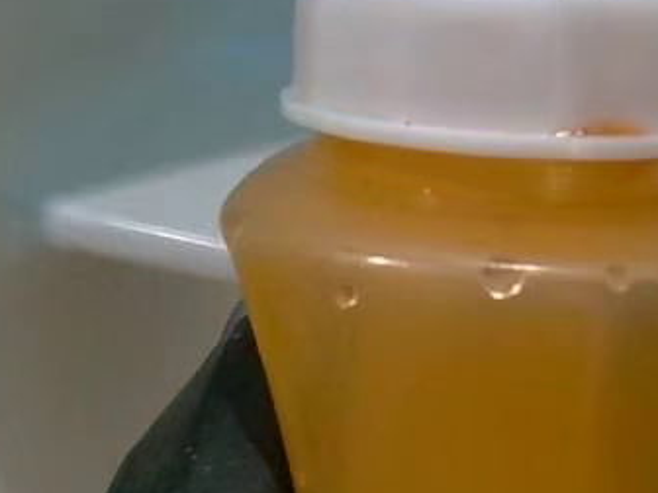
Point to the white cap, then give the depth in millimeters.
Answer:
[504,67], 57 millimeters

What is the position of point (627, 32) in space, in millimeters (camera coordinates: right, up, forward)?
(22, 16, 57)

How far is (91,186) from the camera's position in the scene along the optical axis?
0.392 feet

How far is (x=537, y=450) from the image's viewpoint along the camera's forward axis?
0.184ft

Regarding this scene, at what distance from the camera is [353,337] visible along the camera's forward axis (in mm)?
57

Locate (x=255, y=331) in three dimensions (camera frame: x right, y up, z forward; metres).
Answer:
(-0.006, -0.007, 0.063)

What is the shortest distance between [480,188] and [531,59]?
1.0 centimetres

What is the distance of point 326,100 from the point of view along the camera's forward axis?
0.211 feet

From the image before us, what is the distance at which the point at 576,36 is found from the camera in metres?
0.06

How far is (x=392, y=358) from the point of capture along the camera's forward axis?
0.186 feet

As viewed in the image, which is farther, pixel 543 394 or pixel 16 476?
pixel 16 476

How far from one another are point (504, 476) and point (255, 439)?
0.02 m

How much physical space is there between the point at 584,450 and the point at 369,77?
3.3 centimetres

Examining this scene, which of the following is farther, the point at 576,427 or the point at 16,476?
the point at 16,476

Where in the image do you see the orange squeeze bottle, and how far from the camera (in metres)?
[504,429], 0.056 metres

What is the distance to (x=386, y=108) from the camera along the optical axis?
0.200 feet

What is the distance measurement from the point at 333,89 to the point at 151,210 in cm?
5.8

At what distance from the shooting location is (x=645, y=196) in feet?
0.20
